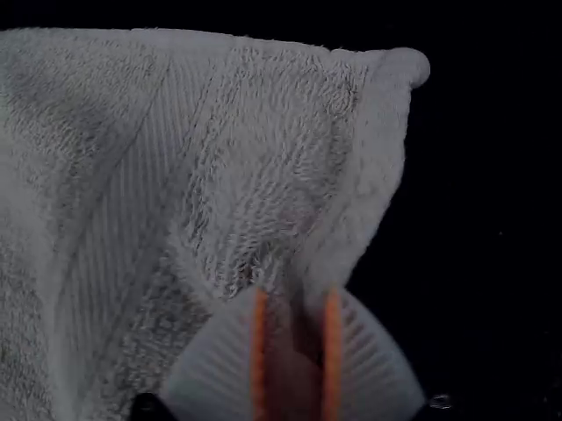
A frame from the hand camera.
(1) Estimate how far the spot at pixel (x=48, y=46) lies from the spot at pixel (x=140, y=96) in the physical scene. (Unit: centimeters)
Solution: Around 5.9 cm, point to point.
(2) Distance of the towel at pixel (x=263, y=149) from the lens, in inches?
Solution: Depth: 5.2 in.
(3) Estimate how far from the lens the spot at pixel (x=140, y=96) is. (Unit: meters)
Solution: Close to 0.142 m.
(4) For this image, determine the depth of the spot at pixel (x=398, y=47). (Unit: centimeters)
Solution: About 13.2 cm from the camera.
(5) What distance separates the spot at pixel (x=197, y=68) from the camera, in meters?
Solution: Roughly 0.141 m from the viewpoint.
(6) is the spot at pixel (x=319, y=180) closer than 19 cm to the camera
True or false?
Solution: true
